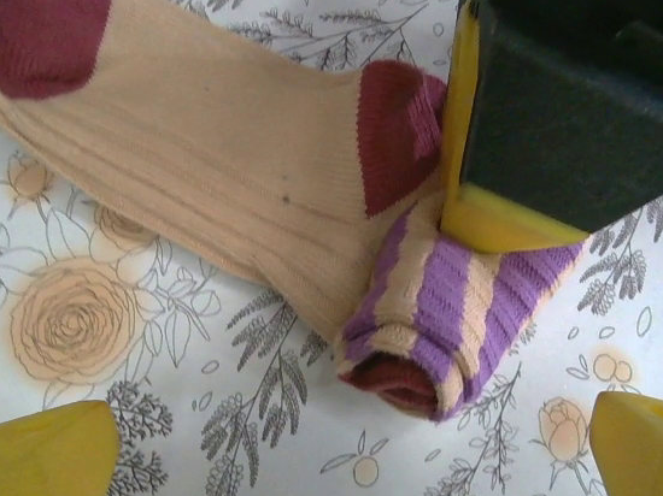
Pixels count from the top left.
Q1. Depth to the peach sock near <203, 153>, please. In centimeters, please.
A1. Roughly 16 centimeters.

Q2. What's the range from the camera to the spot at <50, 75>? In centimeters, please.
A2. Roughly 16 centimeters.

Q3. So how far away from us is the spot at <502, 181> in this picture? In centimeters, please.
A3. Roughly 11 centimeters.

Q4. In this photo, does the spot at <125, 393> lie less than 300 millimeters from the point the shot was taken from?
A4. Yep.

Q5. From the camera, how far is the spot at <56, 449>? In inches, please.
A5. Roughly 3 inches.

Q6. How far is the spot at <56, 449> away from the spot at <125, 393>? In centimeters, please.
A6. Roughly 7 centimeters.

